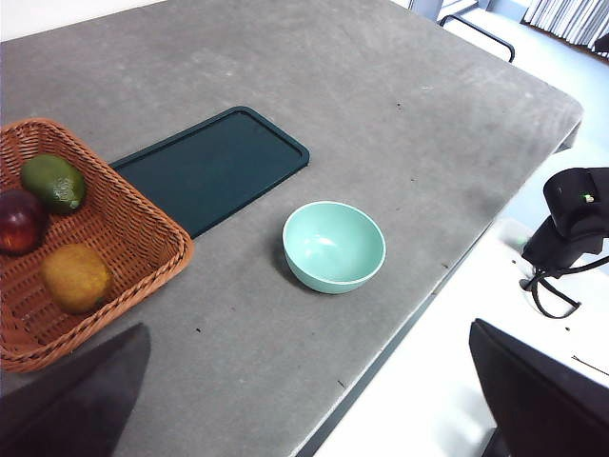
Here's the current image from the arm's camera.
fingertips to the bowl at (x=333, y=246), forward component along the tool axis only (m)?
approx. 0.40 meters
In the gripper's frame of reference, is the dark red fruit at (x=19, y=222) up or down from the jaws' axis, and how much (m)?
down: 0.07 meters
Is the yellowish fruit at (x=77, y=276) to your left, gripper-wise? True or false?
true
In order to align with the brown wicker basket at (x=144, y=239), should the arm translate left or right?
left
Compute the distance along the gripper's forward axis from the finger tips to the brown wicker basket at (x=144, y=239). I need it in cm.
approx. 34 centimeters
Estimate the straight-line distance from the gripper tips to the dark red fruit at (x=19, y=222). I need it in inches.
approx. 17 inches
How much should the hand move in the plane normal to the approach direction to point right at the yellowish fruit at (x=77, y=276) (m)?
left: 0.22 meters, then down: 0.11 meters
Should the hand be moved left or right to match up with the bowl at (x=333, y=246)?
right
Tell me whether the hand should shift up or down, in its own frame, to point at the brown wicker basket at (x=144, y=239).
down
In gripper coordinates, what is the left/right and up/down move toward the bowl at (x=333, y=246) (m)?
right: 0.03 meters, then down: 0.14 meters
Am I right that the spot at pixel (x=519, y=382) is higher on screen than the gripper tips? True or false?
false
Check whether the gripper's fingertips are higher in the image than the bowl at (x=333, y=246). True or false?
false
